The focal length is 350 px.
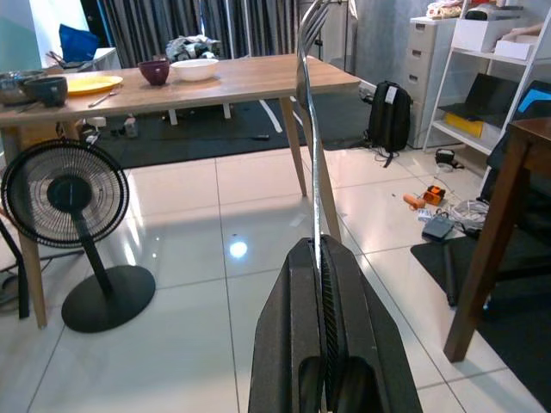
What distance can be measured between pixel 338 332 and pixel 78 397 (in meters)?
1.093

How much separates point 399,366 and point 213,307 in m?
1.137

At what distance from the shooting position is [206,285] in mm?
1227

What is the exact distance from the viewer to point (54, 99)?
83.7cm

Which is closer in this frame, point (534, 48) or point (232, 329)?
point (232, 329)

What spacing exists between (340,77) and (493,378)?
0.877 metres

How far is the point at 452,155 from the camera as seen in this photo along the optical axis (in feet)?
6.319

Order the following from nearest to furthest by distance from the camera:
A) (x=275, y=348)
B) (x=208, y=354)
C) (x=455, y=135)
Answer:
1. (x=275, y=348)
2. (x=208, y=354)
3. (x=455, y=135)

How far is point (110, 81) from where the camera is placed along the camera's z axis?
3.422 feet

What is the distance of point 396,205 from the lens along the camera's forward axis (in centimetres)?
161.1

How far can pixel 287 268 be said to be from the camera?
0.090 metres

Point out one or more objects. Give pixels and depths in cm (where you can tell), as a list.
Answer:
- dark maroon bowl [155,70]: 98.9 cm
- pale wooden table [257,79]: 99.2 cm
- black backpack [389,120]
- yellow plate [94,83]: 101.7 cm
- white bowl [195,69]: 100.2 cm

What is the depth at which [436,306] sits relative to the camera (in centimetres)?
108.4

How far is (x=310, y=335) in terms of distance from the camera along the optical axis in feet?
0.227

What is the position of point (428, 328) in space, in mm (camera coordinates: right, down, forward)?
(449, 372, 1017)

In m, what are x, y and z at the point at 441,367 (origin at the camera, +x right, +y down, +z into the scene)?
(0.437, 0.438, 0.911)

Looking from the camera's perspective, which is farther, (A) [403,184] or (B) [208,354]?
(A) [403,184]

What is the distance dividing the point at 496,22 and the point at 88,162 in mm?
1807
